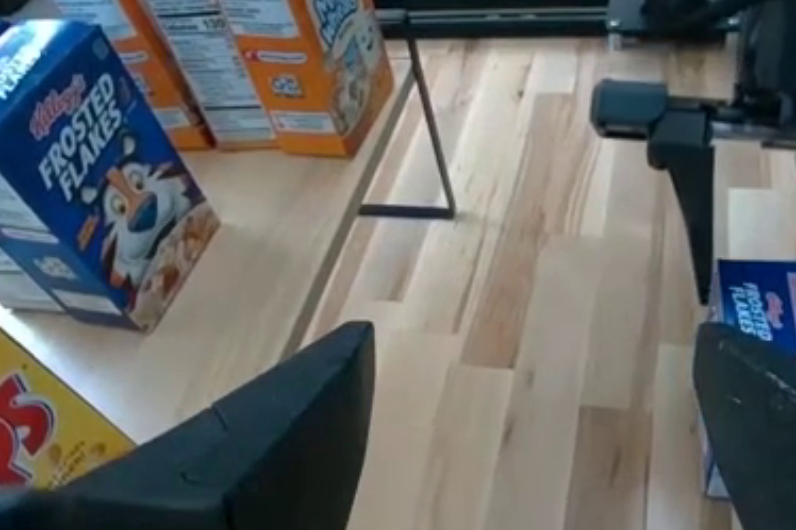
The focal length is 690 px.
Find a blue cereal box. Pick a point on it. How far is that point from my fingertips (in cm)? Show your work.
Where the fingertips would meet: pixel (545, 356), depth ≈ 11.0 cm
Blue cereal box: pixel (39, 141), depth ≈ 25.6 cm
Ahead = object depth - fingertip depth = 25.6 - 11.0 = 14.6 cm
Right of the fingertips ≈ -17.5 cm
Down from the fingertips ≈ -5.4 cm
Distance = √(ahead² + right² + down²) = √(14.6² + (-17.5)² + (-5.4)²) = 23.4 cm
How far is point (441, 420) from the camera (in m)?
0.43
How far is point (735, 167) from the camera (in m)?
0.54
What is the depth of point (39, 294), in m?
0.32
